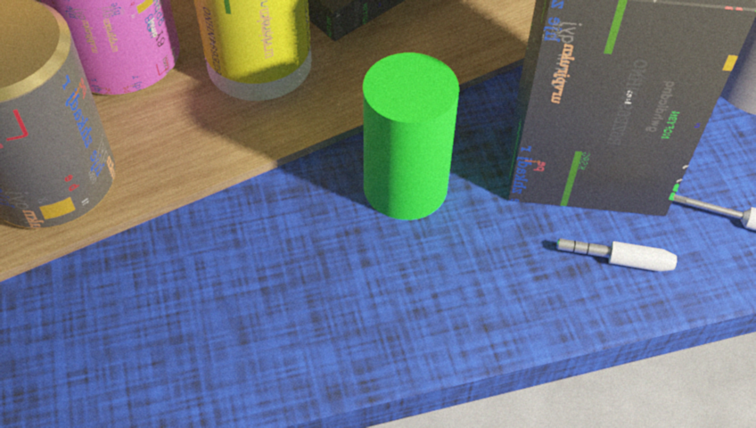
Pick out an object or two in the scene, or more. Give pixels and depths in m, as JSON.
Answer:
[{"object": "plug", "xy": [624, 254], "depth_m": 0.509}]

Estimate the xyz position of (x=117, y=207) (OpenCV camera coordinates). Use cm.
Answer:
(-14.9, -0.4, 53.0)

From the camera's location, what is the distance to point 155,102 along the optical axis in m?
0.578

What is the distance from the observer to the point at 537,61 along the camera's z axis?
45.3cm

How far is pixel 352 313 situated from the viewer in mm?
499

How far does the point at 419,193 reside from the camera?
51.6 centimetres

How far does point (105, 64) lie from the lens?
21.79 inches

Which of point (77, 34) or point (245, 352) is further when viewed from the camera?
point (77, 34)

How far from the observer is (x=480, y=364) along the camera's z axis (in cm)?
48.2

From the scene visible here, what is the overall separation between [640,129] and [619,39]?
65 mm

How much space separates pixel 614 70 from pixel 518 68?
0.161 meters

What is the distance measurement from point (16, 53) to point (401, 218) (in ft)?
0.729

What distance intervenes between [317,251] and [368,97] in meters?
0.097

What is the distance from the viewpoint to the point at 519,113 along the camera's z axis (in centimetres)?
52.9

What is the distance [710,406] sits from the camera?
1150 mm

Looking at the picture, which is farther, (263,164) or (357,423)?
(263,164)

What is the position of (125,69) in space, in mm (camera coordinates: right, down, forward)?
(-152, -87, 559)

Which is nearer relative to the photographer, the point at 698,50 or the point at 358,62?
the point at 698,50
